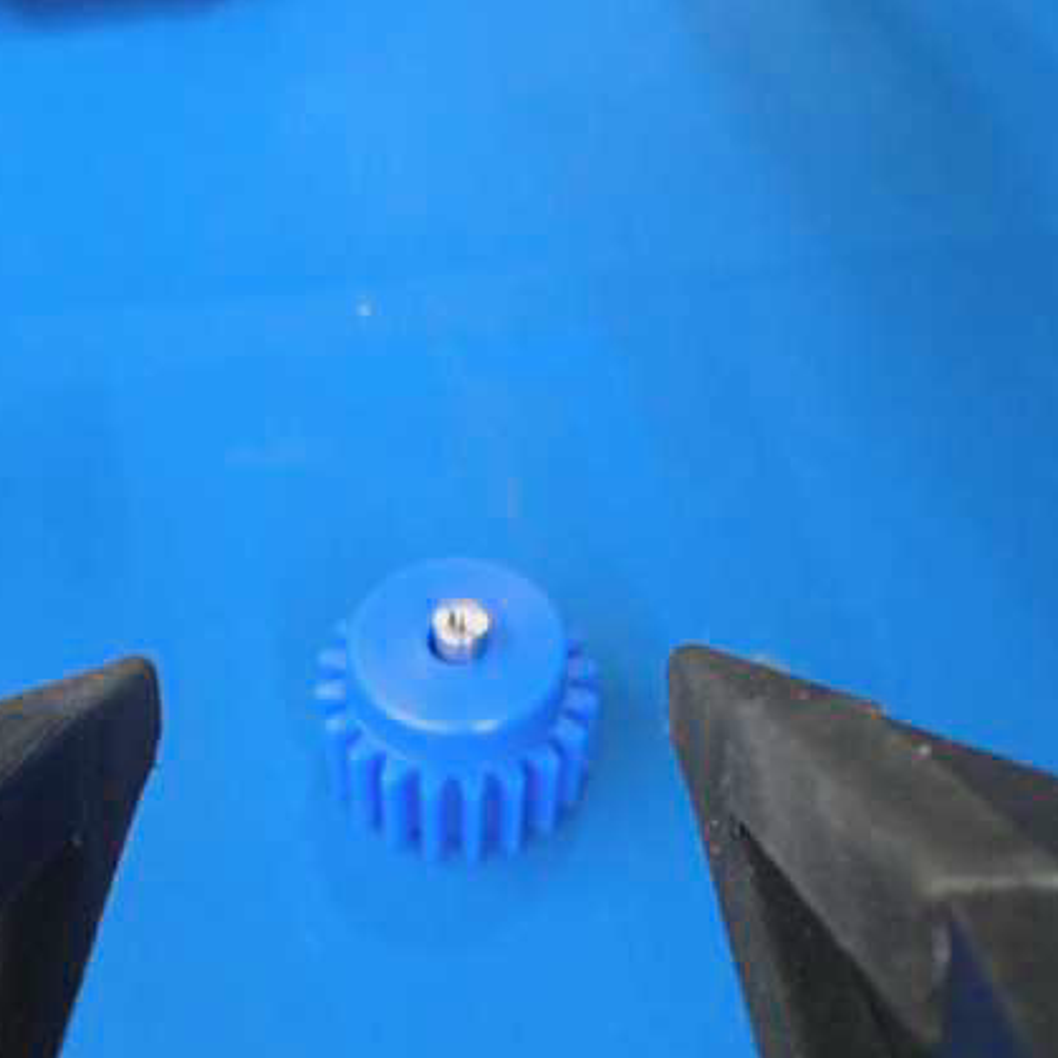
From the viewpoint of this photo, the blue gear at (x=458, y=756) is 35.2 cm away.
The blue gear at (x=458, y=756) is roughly 6.2 cm across.
